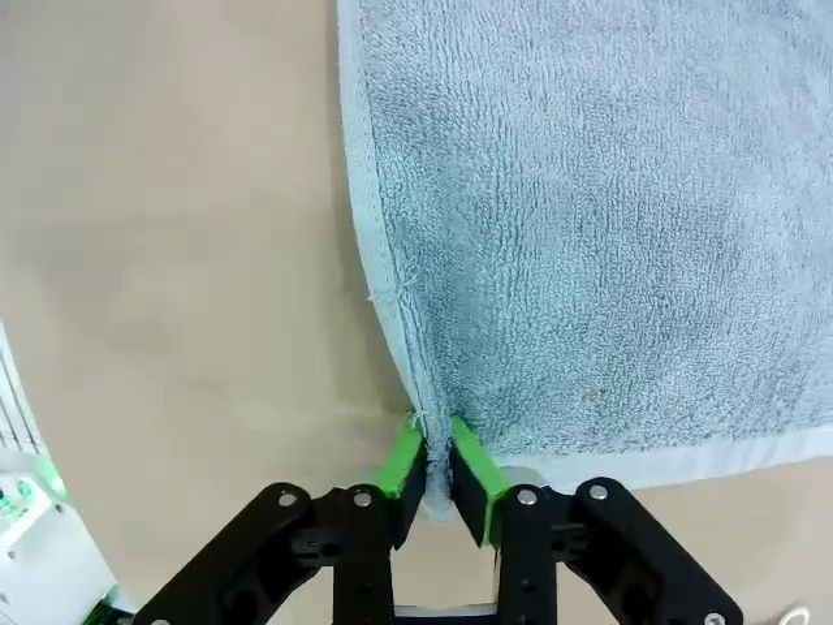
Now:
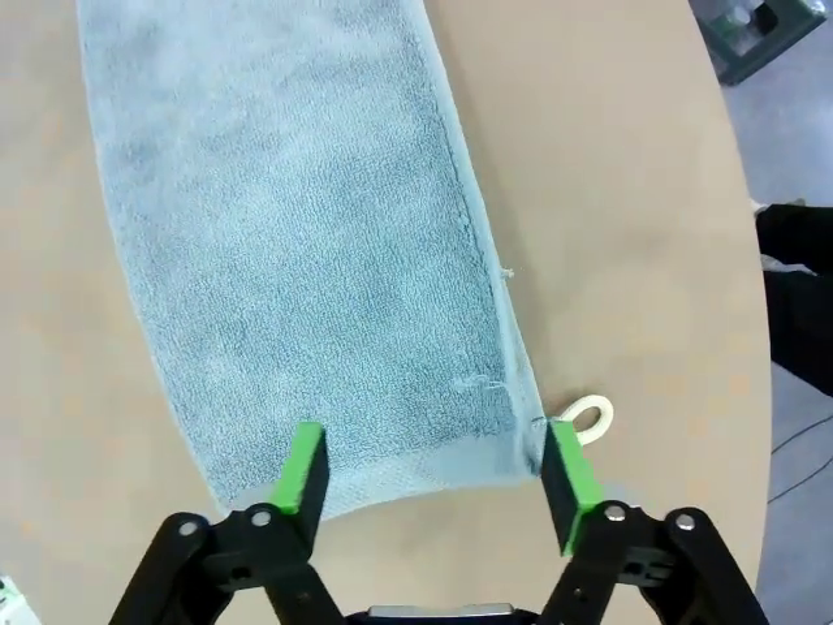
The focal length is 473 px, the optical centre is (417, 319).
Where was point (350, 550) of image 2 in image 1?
[792, 493]
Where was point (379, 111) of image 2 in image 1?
out of view
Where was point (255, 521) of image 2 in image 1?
on the gripper
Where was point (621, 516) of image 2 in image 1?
on the gripper
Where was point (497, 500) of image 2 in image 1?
out of view
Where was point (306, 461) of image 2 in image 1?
on the gripper
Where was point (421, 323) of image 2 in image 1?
out of view
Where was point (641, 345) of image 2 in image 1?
out of view
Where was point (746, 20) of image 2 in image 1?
out of view
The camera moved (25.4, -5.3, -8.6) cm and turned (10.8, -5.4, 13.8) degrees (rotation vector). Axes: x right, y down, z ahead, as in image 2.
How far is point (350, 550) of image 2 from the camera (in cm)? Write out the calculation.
In image 1: (792, 493)
Lens distortion: too large to triangulate
Depth by eye ~ 22.2 cm
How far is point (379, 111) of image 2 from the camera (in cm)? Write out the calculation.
In image 1: out of view, so can't triangulate
Depth by eye ~ 18.4 cm
